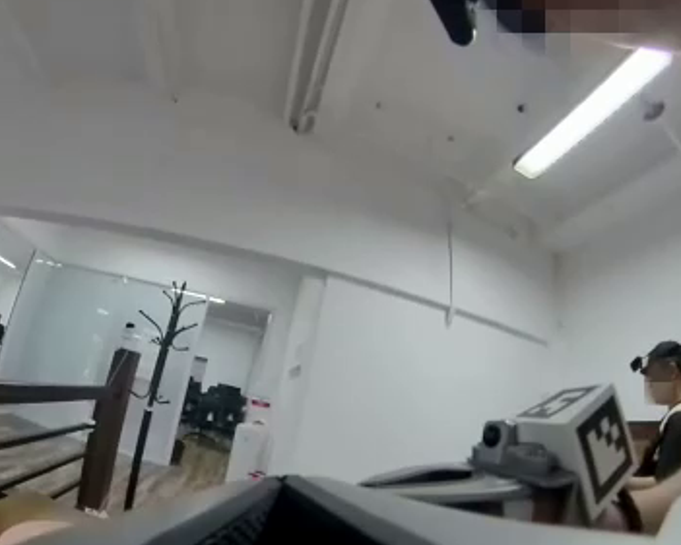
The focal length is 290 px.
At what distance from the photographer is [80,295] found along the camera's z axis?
117.69 inches

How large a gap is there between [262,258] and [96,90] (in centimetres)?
247.9

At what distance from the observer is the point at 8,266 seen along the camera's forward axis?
7.631 ft

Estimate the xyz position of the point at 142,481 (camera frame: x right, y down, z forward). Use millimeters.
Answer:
(-1926, 2053, 1960)

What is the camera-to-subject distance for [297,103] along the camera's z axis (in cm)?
232.8

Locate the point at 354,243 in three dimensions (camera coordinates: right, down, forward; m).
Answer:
(0.105, -0.223, 2.290)

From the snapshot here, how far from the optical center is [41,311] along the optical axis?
2690 mm

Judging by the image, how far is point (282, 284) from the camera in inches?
156.87

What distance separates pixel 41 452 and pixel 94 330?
5.676 ft

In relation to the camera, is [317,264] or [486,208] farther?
[486,208]

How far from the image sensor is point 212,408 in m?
4.910

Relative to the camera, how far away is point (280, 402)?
2.641m

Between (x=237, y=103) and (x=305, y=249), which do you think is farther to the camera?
(x=237, y=103)

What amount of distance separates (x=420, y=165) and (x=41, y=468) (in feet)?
11.282

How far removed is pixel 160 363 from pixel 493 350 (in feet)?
8.537

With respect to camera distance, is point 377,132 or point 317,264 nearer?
point 317,264

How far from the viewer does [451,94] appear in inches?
85.07

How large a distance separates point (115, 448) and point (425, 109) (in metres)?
3.404

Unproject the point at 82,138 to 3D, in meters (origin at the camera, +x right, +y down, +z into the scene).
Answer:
(-2.126, -1.318, 1.905)

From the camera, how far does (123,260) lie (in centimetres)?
329.9

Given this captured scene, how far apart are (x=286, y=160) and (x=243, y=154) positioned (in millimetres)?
349
